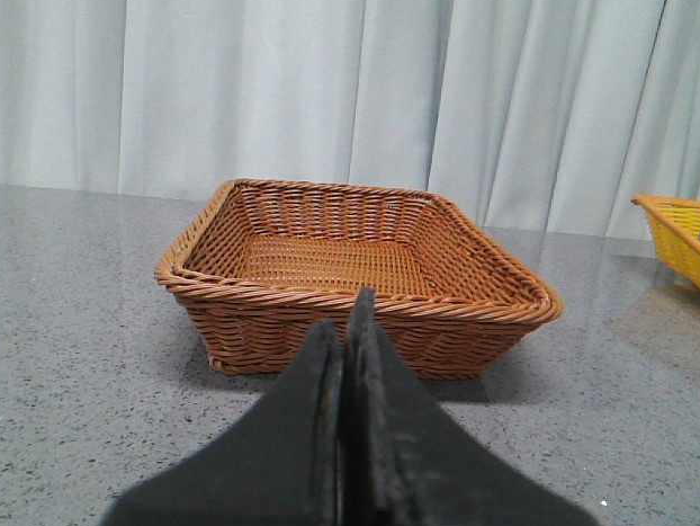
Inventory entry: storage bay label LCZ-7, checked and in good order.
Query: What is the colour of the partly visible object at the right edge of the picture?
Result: Yellow
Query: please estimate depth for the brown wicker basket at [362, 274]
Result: Roughly 51.3 centimeters.
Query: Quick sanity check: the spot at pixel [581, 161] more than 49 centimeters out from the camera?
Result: Yes.
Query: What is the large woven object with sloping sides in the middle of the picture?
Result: A wicker basket
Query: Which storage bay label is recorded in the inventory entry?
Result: LCZ-7
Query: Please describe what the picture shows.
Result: An empty brown wicker basket rests on a speckled grey surface in front of a pale curtain, with dark gripper fingers in the foreground and part of a yellow object at the right edge.
